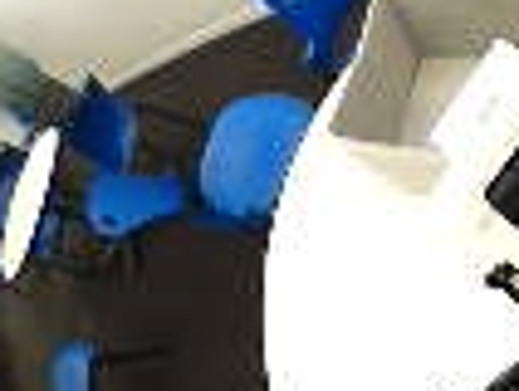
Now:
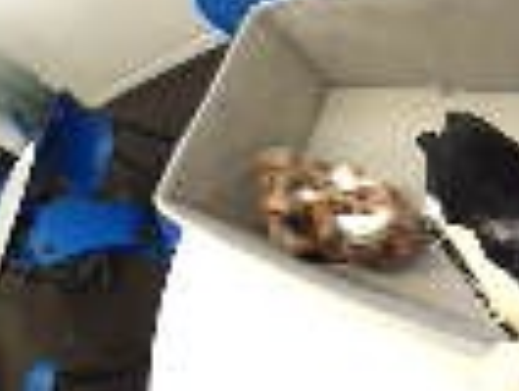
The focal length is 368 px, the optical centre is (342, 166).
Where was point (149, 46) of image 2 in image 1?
[151, 37]
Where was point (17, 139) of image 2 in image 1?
[17, 132]
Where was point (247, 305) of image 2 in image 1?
[368, 234]
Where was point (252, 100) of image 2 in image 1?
[382, 64]
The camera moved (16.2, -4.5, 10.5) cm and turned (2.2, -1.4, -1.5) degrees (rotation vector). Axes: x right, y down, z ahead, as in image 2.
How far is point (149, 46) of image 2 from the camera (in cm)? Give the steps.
In image 1: (151, 37)
Lens distortion: too large to triangulate
Depth ≈ 261.5 cm
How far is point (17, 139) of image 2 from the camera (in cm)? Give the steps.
In image 1: (17, 132)
Lens distortion: too large to triangulate
Depth ≈ 398.5 cm
